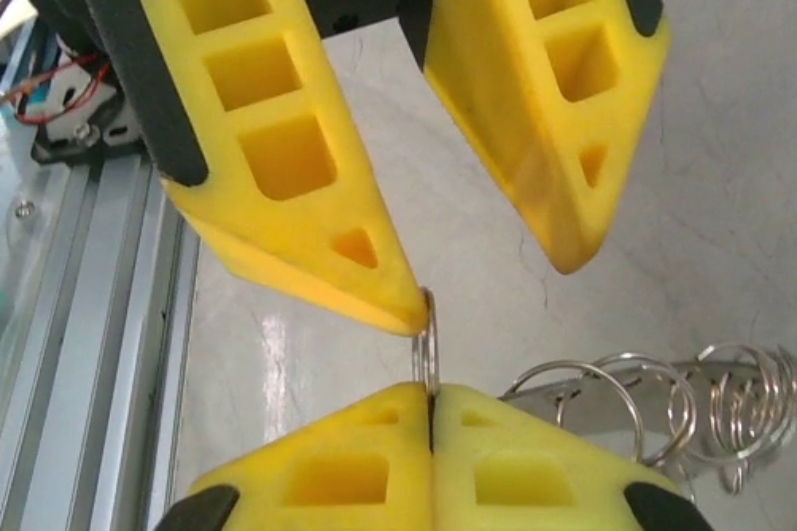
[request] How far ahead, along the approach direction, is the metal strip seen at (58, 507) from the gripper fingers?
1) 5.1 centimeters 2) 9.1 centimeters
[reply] 2) 9.1 centimeters
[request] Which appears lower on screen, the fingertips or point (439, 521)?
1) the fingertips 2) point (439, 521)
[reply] 2) point (439, 521)
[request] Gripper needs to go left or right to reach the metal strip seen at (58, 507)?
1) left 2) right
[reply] 1) left
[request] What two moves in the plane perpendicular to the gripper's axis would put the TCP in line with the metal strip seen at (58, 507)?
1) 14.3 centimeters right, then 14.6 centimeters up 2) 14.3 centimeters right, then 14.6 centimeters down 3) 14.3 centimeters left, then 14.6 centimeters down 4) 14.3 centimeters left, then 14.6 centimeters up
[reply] 3) 14.3 centimeters left, then 14.6 centimeters down
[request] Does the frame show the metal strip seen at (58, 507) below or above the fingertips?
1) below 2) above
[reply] 1) below
